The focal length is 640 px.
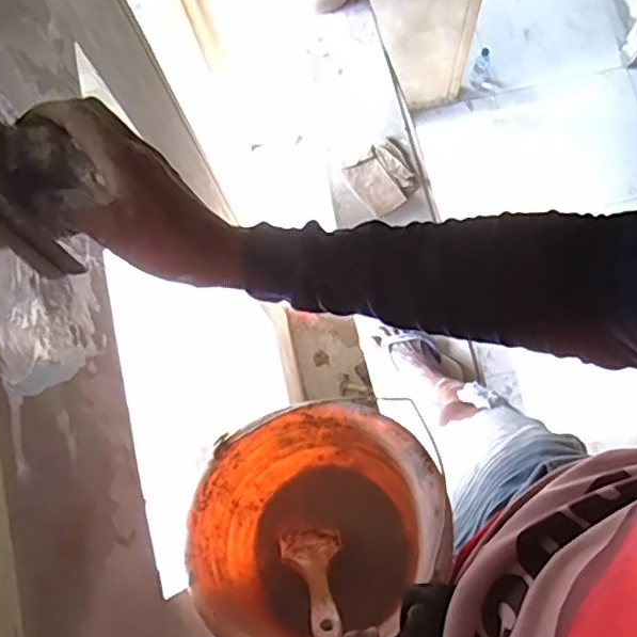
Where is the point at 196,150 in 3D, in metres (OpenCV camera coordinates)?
(-0.225, -0.311, 1.231)

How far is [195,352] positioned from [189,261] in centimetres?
147.4

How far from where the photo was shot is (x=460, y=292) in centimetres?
40.3

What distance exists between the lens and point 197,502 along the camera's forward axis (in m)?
0.604

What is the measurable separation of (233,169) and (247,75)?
1.573 ft

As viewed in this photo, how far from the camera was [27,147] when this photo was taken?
422 millimetres

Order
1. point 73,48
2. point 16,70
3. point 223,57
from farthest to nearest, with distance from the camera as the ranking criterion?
point 223,57, point 73,48, point 16,70

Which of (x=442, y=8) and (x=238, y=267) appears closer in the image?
(x=238, y=267)

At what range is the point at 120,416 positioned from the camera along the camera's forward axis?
533mm

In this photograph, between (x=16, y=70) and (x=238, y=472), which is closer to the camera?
(x=16, y=70)

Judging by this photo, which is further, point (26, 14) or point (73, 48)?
point (73, 48)

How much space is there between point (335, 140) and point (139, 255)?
126.4cm

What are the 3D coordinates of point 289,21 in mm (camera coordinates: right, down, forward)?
(-87, -923, 2058)

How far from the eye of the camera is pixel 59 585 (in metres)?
0.385

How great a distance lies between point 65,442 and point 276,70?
6.751 feet

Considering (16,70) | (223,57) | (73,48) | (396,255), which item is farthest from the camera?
(223,57)

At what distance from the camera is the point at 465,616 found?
0.432 metres

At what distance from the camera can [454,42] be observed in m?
2.323

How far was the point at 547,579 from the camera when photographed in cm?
39.0

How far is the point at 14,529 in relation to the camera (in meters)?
0.354

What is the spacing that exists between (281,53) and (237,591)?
1.952m

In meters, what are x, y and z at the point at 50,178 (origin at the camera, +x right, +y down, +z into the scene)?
(-0.171, -0.089, 0.427)

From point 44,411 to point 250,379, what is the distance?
57.65 inches
